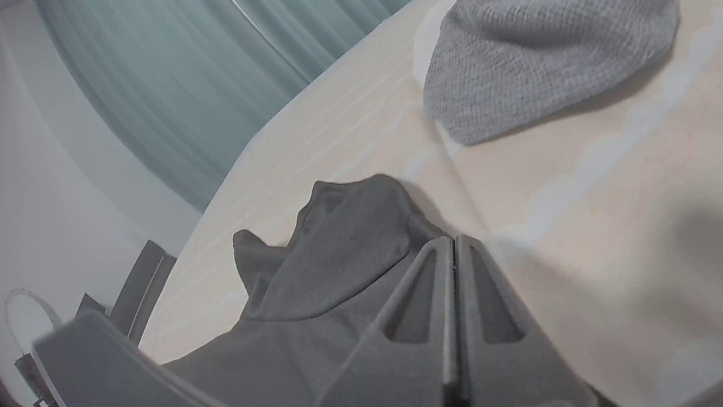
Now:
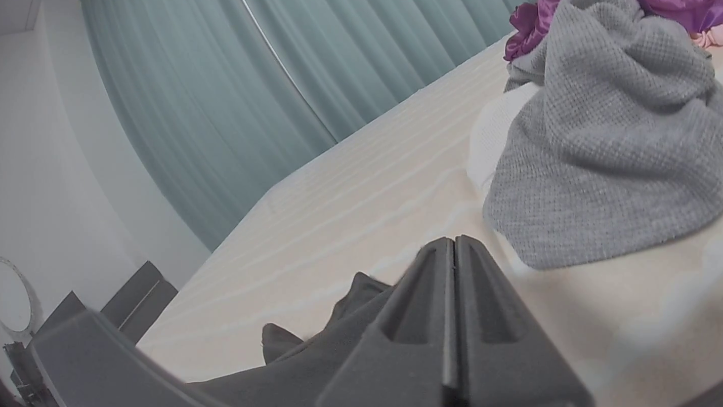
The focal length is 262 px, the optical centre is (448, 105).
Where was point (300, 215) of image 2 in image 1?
[276, 152]
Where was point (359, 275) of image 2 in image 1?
[318, 183]
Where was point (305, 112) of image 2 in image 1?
[275, 58]
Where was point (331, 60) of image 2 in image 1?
[293, 2]
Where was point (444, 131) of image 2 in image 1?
[402, 49]
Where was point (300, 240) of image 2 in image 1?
[275, 172]
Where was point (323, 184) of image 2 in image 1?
[295, 120]
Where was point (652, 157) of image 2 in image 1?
[560, 16]
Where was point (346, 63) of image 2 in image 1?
[309, 2]
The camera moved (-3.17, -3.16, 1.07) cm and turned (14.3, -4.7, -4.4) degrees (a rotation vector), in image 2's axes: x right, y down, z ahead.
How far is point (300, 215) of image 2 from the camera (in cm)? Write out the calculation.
In image 1: (276, 152)
Lens distortion: too large to triangulate
Depth: about 47.4 cm
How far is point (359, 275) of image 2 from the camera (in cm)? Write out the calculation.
In image 1: (318, 183)
Lens distortion: too large to triangulate
Depth: about 19.5 cm
